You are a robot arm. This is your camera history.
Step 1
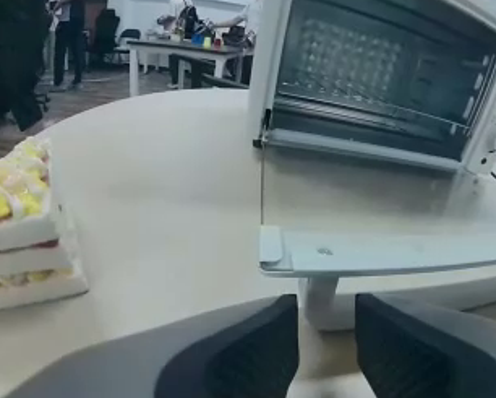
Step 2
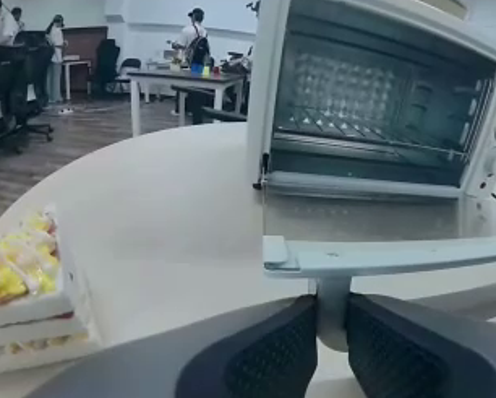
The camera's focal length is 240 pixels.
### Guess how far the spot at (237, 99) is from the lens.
306 centimeters

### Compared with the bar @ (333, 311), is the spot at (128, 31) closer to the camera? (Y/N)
N

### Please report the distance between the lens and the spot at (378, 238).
25 centimeters

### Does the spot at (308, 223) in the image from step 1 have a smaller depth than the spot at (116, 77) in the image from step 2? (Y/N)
Y

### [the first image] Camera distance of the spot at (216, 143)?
33 centimeters

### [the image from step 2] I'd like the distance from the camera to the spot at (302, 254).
11 centimeters

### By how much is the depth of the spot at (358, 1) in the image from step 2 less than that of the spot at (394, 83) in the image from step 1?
25 centimeters

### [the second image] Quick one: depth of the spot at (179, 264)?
22 centimeters

